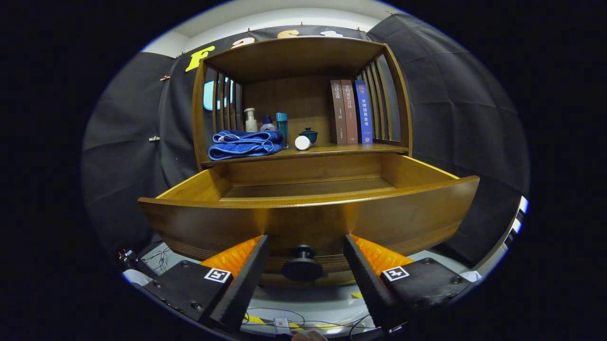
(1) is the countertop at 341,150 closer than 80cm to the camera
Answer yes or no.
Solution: yes
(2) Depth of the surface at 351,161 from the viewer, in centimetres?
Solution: It's about 45.3cm away.
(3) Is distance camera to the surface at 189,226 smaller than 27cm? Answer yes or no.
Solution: yes
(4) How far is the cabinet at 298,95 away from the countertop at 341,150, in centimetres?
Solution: Somewhere around 45.3cm.
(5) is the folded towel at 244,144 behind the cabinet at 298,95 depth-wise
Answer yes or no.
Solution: no
